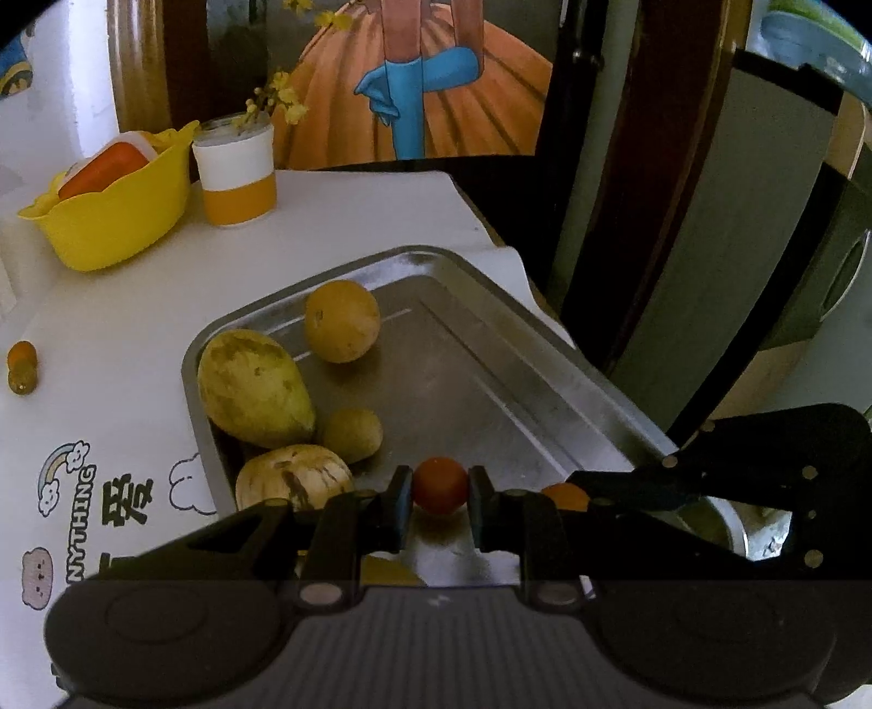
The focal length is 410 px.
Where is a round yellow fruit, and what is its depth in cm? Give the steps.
Pixel: (341, 321)
Endpoints: (342, 280), (342, 363)
Size in the image = 363 − 280 = 83 px
Real size ≈ 4.7 cm
Distance = focal length × real size ÷ size in the image = 410 × 4.7 ÷ 83 = 23.2 cm
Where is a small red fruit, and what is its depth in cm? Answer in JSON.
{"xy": [440, 485], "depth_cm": 15.3}
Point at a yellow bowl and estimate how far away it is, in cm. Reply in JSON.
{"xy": [114, 217], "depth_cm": 24.6}
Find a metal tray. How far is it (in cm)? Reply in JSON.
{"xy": [490, 382], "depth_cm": 23.0}
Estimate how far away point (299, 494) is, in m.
0.136
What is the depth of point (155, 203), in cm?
28.0
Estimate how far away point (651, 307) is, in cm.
77.3
